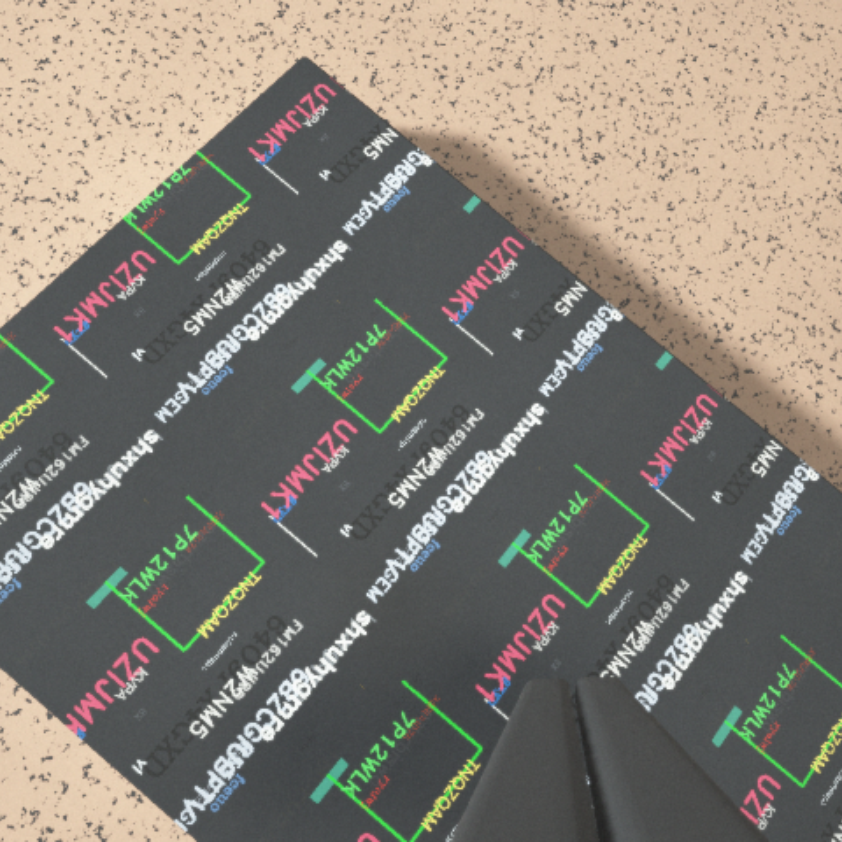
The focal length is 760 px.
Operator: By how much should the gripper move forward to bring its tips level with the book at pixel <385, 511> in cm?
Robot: 6.3 cm.
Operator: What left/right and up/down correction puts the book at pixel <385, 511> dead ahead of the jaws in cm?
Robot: 3.6 cm to the left and 0.5 cm up.
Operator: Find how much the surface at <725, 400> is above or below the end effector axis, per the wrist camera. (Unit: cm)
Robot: 2.5 cm up.
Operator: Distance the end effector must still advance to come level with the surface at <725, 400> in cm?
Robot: 8.4 cm.
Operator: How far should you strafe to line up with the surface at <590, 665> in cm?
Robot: 1.0 cm to the right.
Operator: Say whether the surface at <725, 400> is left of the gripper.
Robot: No.
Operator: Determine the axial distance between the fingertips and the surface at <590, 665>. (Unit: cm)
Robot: 5.2 cm.
